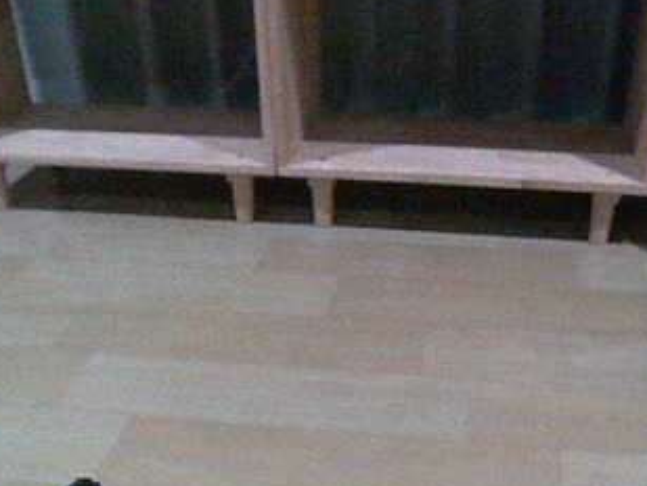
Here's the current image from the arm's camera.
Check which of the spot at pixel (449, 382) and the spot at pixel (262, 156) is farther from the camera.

the spot at pixel (262, 156)

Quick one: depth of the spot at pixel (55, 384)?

39.1 inches

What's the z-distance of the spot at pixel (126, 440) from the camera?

35.4 inches

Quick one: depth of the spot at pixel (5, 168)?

57.4 inches

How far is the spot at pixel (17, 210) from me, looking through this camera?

56.6 inches

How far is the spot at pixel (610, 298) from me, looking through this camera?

44.6 inches

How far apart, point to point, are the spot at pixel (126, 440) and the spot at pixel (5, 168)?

28.7 inches

